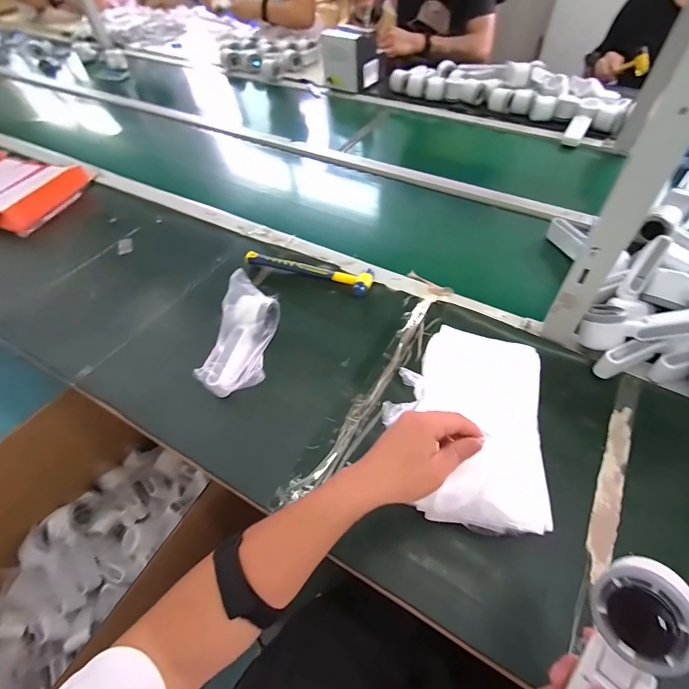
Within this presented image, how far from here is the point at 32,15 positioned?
1936 millimetres

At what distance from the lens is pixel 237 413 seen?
592mm

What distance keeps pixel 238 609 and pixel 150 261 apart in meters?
0.65

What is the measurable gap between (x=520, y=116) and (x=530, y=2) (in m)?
1.69

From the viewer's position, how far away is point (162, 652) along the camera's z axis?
318 millimetres

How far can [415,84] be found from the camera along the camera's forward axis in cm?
111.8

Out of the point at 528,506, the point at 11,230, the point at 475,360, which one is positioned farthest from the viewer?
the point at 11,230

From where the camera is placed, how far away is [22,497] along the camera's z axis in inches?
30.56

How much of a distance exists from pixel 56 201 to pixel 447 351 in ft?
3.06

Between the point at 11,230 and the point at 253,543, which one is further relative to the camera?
the point at 11,230

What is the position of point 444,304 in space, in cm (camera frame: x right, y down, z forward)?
(16.9, -6.7, 61.9)

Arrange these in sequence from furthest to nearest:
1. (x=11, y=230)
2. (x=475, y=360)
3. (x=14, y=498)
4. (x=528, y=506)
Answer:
(x=11, y=230)
(x=14, y=498)
(x=475, y=360)
(x=528, y=506)

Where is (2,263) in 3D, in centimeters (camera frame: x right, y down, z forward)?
(-74.0, -17.7, 87.1)

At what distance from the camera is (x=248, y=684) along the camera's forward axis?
1.697ft

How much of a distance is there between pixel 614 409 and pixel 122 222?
987 millimetres

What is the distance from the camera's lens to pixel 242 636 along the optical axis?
341 millimetres

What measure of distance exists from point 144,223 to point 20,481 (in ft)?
1.82

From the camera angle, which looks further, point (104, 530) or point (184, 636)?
point (104, 530)

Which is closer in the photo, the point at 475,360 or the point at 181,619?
the point at 181,619

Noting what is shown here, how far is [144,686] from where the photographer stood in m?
0.29

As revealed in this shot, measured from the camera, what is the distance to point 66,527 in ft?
2.55

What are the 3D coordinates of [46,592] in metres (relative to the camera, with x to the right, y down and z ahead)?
(-0.520, 0.435, 0.707)

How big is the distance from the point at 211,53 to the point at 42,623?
6.603 feet
